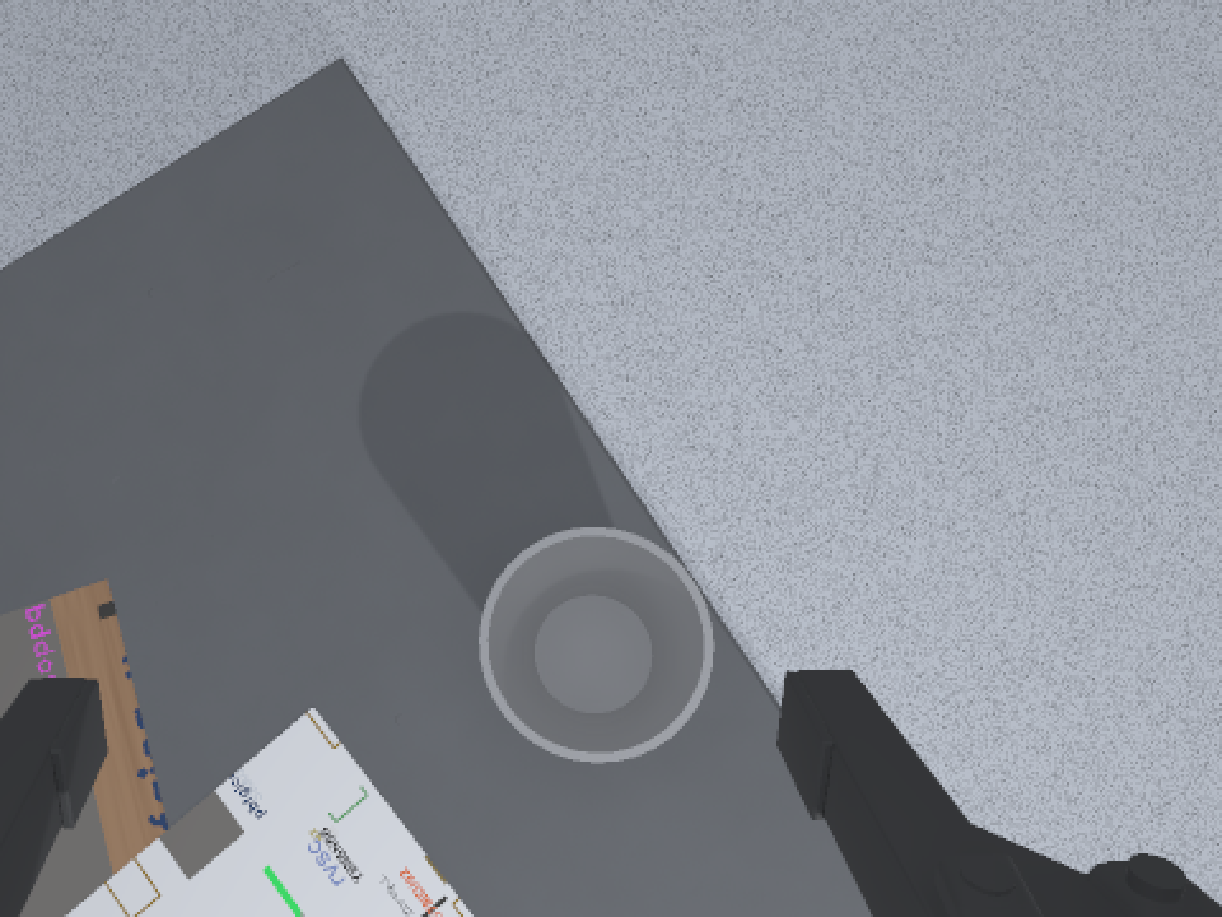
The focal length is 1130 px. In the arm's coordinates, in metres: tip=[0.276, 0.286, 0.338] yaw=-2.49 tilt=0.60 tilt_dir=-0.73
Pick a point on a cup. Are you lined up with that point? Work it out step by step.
Cup: at (596, 645)
Spot straight below the gripper: (537, 704)
Offset right in the picture ≈ 0.023 m
Offset up in the picture ≈ 0.023 m
Picture right, in the arm's axes = (cos(yaw), sin(yaw)) = (cos(-2.49), sin(-2.49)) = (-0.795, -0.606)
Picture up, in the arm's axes = (-sin(yaw), cos(yaw)) = (0.606, -0.795)
Move = offset right × picture right + offset up × picture up = 0.023 × (-0.795, -0.606) + 0.023 × (0.606, -0.795) = (-0.004, -0.032) m
New position = tip + move = (0.276, 0.286) + (-0.004, -0.032) = (0.272, 0.254) m
Distance to move = √((-0.004)² + (-0.032)²) = 0.032 m
Lined up (within 0.02 m)? 0.032 ≥ 0.02, so no
